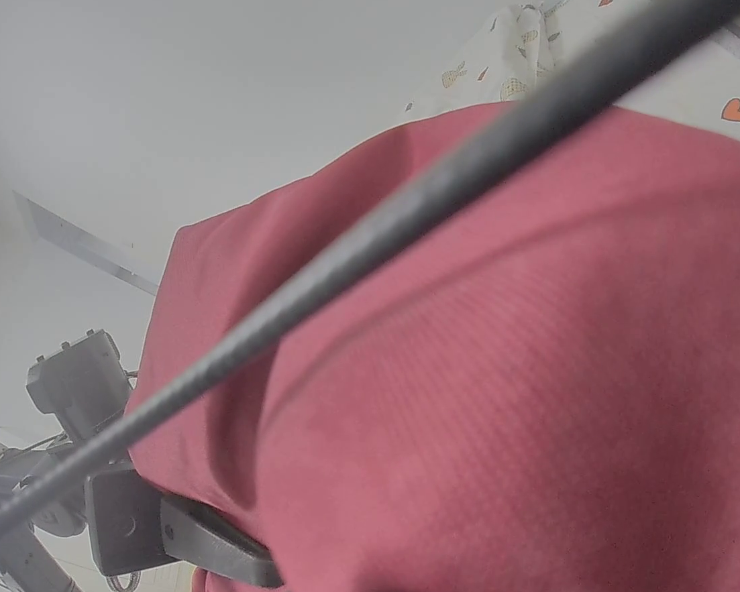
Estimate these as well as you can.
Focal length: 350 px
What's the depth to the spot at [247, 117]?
1.197 m.
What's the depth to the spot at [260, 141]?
1.276 m.
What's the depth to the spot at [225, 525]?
0.119 m.
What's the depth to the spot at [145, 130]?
1.313 m.
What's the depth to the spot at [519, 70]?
0.543 m.
